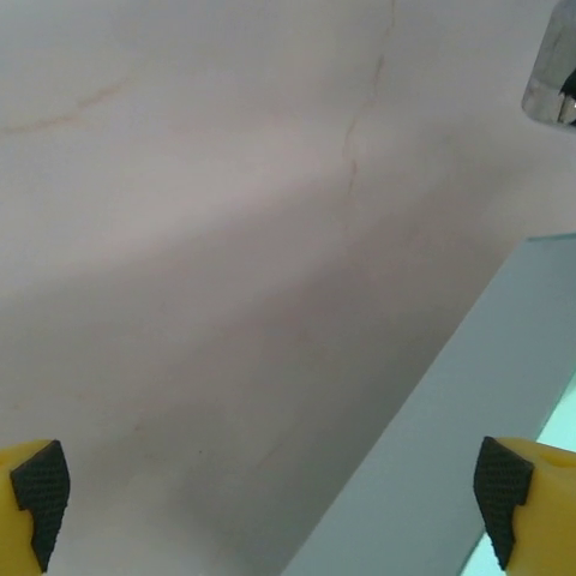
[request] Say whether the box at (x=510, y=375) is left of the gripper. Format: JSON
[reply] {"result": false}
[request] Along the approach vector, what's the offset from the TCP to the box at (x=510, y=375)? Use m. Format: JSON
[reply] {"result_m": 0.027}
